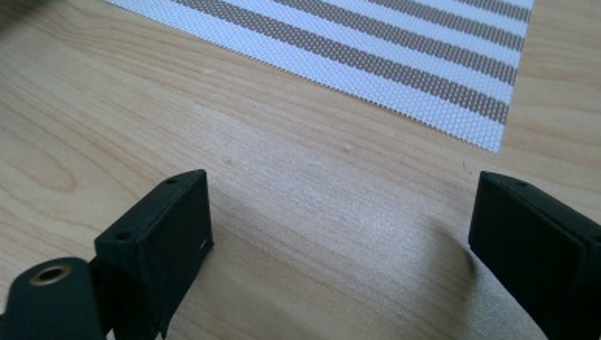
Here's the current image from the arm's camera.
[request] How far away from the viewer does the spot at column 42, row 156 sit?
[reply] 12.2 centimetres
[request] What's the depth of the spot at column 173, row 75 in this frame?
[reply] 14.1 centimetres
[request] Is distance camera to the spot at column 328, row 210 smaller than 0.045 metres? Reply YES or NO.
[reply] NO
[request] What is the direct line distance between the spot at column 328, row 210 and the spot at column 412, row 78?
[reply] 7.0 centimetres
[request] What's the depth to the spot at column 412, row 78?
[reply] 14.0 centimetres
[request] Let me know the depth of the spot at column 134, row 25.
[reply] 15.4 centimetres
